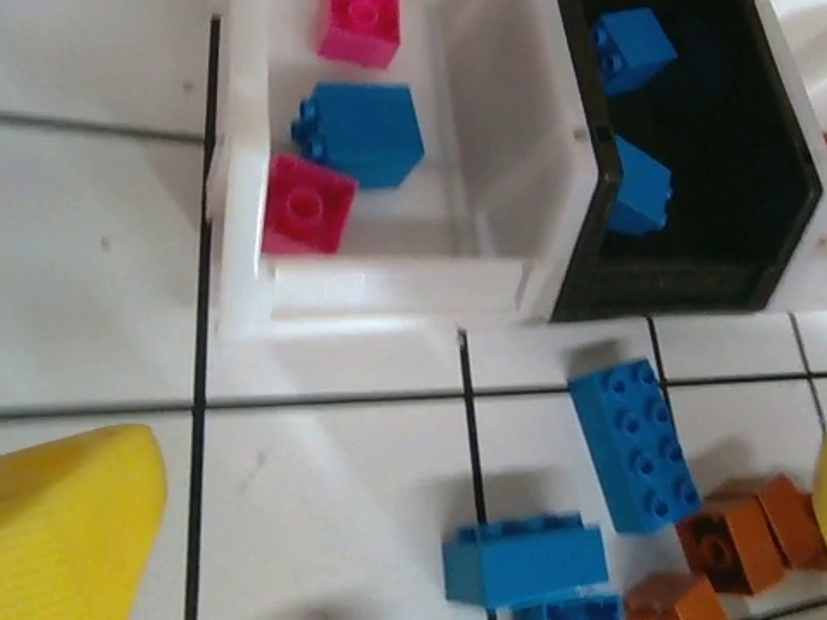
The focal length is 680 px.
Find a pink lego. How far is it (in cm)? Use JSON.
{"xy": [360, 12], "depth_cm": 29.4}
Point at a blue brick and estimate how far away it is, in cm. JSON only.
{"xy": [624, 414], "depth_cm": 27.3}
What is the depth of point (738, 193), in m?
0.320
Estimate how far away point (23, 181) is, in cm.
22.8
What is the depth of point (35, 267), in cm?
22.0
